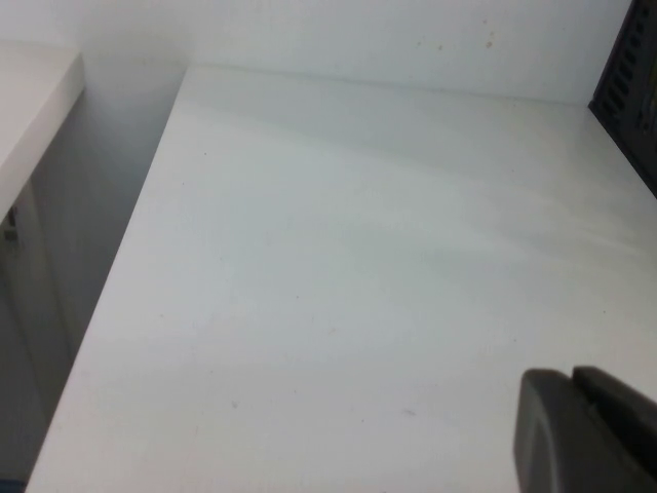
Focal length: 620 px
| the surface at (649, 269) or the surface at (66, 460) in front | the surface at (66, 460) |
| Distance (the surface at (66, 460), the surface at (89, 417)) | 0.9 inches |
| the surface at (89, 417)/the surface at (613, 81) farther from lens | the surface at (613, 81) |
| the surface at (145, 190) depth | 16.2 inches |
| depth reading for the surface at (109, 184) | 25.8 inches |
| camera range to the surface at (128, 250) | 14.2 inches |
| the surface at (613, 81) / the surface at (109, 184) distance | 20.1 inches |
